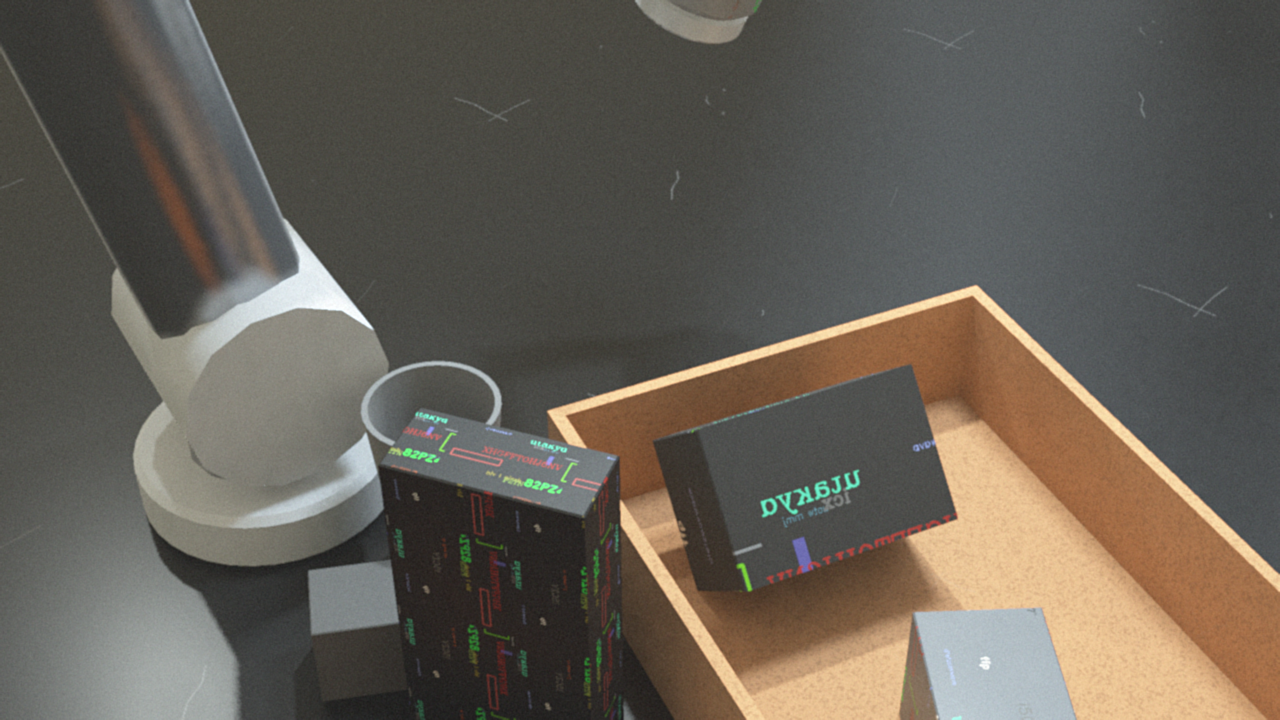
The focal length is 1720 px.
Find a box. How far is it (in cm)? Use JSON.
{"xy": [805, 481], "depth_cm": 83.2}
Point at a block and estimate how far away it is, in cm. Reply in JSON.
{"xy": [356, 630], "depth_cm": 80.2}
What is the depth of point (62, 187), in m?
1.188
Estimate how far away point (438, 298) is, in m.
1.085
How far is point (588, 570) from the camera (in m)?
0.706
